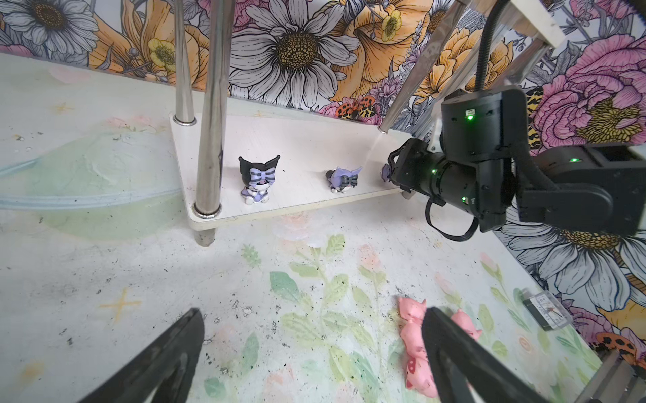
The 3D distance between the chrome leg at pixel (209, 121) and the table mat at pixel (105, 279) comes to 20.4 cm.
Point (469, 304) is farther from the camera than the chrome leg at pixel (209, 121) by 23.5 cm.
From the viewpoint of this photo, the table mat at pixel (105, 279) is 23.8 cm away.
A straight line from point (264, 179) to point (469, 304) would be 42.5 cm long.
